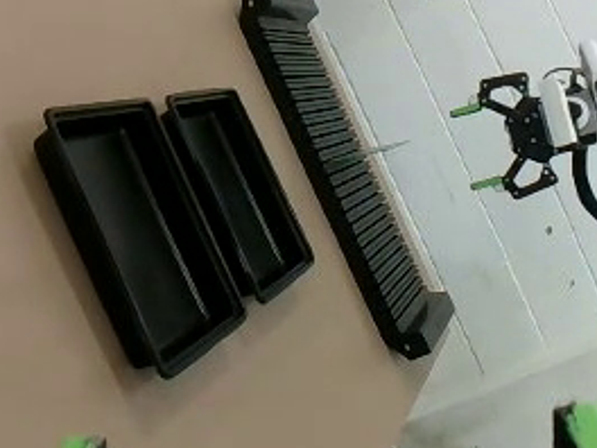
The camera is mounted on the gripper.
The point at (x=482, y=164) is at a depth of 2073 millimetres.
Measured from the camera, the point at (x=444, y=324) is 1034 millimetres away.
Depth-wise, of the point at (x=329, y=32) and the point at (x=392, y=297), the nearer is the point at (x=392, y=297).
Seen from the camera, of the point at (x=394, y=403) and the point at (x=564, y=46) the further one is the point at (x=564, y=46).
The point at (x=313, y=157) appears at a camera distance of 947 millimetres.
